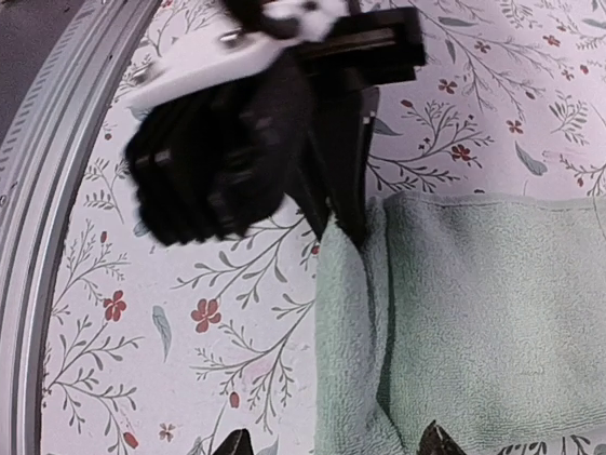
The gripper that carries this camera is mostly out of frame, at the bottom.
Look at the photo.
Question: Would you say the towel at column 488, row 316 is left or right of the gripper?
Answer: Right

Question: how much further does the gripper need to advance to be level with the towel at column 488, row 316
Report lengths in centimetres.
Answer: 7.5 cm

